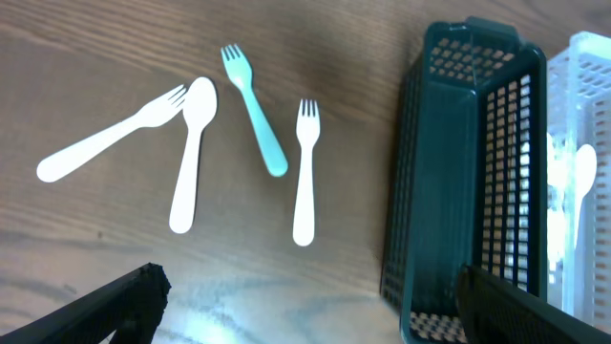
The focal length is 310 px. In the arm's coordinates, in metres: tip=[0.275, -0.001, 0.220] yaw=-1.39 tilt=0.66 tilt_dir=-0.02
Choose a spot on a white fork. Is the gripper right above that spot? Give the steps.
White fork: at (308, 118)
Going straight down, the gripper lands at: (272, 246)
Offset right in the image ≈ 0.036 m
Offset up in the image ≈ 0.138 m
Image right, in the arm's axes = (cos(yaw), sin(yaw)) = (cos(-1.39), sin(-1.39)) = (0.180, -0.984)
Image up, in the arm's axes = (-sin(yaw), cos(yaw)) = (0.984, 0.180)
Move = offset right × image right + offset up × image up = 0.036 × (0.180, -0.984) + 0.138 × (0.984, 0.180) = (0.142, -0.011) m
Target = tip + move = (0.275, -0.001) + (0.142, -0.011) = (0.417, -0.012) m
Length of the move = √(0.142² + (-0.011)²) = 0.142 m
Lined up (within 0.02 m)? 0.142 ≥ 0.02, so no
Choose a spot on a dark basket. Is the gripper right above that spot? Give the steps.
Dark basket: at (468, 210)
Going straight down, the gripper lands at: (272, 246)
Offset right in the image ≈ 0.224 m
Offset up in the image ≈ 0.039 m
Image right, in the arm's axes = (cos(yaw), sin(yaw)) = (cos(-1.39), sin(-1.39)) = (0.180, -0.984)
Image up, in the arm's axes = (-sin(yaw), cos(yaw)) = (0.984, 0.180)
Move = offset right × image right + offset up × image up = 0.224 × (0.180, -0.984) + 0.039 × (0.984, 0.180) = (0.079, -0.213) m
Target = tip + move = (0.275, -0.001) + (0.079, -0.213) = (0.354, -0.214) m
Length of the move = √(0.079² + (-0.213)²) = 0.227 m
Lined up (within 0.02 m)? 0.227 ≥ 0.02, so no
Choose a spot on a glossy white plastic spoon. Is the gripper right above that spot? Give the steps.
Glossy white plastic spoon: at (198, 106)
Going straight down, the gripper lands at: (272, 246)
Offset right in the image ≈ -0.082 m
Offset up in the image ≈ 0.144 m
Image right, in the arm's axes = (cos(yaw), sin(yaw)) = (cos(-1.39), sin(-1.39)) = (0.180, -0.984)
Image up, in the arm's axes = (-sin(yaw), cos(yaw)) = (0.984, 0.180)
Move = offset right × image right + offset up × image up = -0.082 × (0.180, -0.984) + 0.144 × (0.984, 0.180) = (0.127, 0.107) m
Target = tip + move = (0.275, -0.001) + (0.127, 0.107) = (0.402, 0.106) m
Length of the move = √(0.127² + 0.107²) = 0.166 m
Lined up (within 0.02 m)? 0.166 ≥ 0.02, so no
